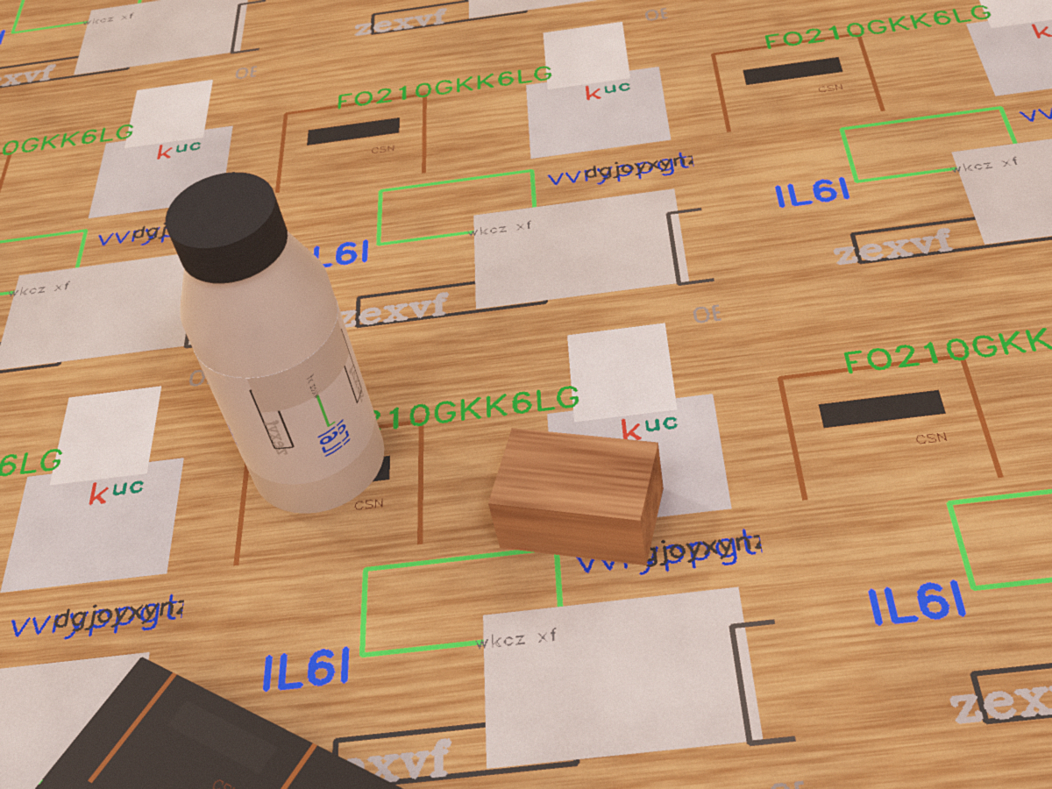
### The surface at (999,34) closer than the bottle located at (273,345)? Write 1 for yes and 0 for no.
0

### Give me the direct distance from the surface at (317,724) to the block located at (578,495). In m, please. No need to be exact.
0.10 m

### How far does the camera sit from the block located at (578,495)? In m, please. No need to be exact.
0.42 m

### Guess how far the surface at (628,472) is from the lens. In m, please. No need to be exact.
0.42 m

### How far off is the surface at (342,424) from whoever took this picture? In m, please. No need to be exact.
0.44 m

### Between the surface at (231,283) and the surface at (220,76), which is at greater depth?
The surface at (220,76)

